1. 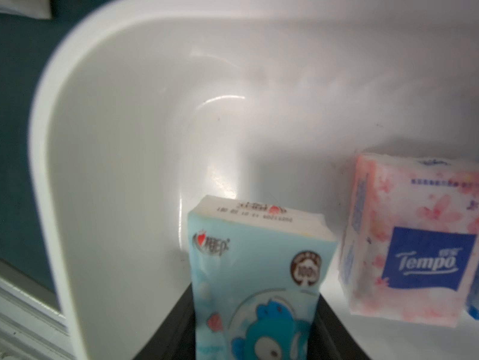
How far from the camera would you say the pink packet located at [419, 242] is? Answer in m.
0.089
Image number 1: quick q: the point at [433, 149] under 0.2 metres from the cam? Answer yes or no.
yes
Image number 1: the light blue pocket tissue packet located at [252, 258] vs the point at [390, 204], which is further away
point at [390, 204]
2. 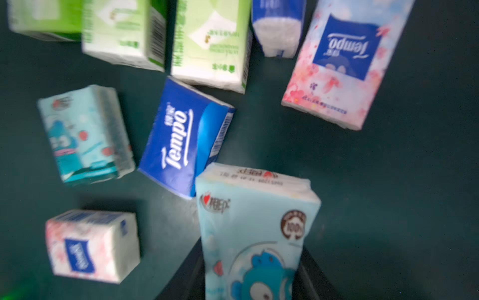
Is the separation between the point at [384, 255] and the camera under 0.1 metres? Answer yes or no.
no
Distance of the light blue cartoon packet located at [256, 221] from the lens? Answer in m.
0.063
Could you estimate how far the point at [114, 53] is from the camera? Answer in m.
0.129
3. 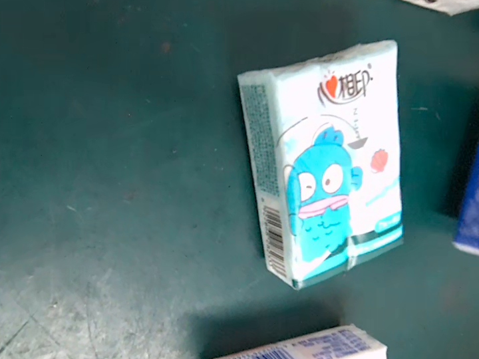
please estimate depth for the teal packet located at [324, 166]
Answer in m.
0.156
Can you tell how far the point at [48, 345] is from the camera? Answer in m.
0.149
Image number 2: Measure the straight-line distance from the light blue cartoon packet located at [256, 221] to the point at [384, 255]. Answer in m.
0.151
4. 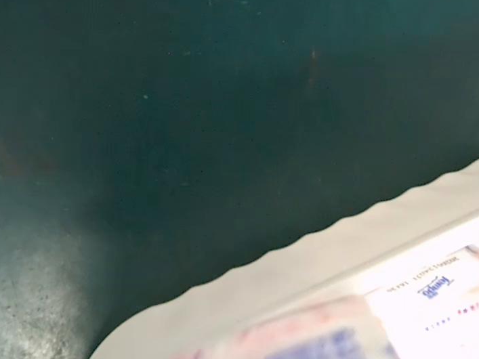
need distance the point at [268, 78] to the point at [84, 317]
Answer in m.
0.105
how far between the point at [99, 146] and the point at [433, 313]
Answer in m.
0.125
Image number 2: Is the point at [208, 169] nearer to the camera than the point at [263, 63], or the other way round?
point at [208, 169]
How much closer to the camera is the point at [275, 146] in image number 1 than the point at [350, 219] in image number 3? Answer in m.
0.053
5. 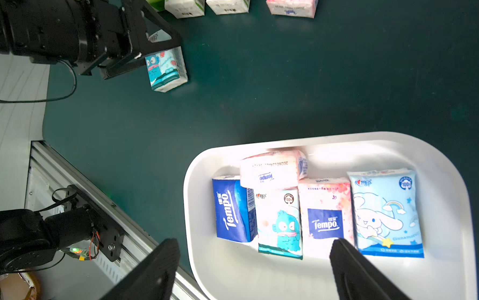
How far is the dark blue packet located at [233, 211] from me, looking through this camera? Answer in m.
0.224
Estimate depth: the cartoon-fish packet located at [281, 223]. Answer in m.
0.201
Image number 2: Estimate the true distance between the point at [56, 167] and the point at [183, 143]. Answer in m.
0.183
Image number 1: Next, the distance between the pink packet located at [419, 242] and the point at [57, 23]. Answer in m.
0.216
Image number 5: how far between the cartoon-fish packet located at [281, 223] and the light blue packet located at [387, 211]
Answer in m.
0.100
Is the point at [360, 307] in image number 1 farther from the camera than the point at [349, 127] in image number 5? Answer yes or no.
no
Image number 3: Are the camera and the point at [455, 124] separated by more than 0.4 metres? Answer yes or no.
no
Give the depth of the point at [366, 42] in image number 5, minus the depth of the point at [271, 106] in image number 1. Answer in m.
0.084
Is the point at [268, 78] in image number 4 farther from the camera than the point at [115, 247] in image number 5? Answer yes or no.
no
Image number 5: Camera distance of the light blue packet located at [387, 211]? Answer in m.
0.161
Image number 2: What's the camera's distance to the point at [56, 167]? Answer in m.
0.192
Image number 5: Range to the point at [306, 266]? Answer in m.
0.221
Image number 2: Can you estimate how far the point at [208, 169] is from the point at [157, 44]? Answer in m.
0.118
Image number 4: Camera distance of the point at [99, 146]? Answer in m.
0.157
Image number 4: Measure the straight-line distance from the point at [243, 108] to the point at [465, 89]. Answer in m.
0.092
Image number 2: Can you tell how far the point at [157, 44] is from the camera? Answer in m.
0.136
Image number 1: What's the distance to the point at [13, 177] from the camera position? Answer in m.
0.148
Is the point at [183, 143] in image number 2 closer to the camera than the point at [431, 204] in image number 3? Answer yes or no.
yes
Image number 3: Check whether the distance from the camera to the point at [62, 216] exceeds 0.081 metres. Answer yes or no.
yes
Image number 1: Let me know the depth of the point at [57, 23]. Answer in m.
0.115
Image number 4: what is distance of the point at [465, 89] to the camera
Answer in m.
0.186
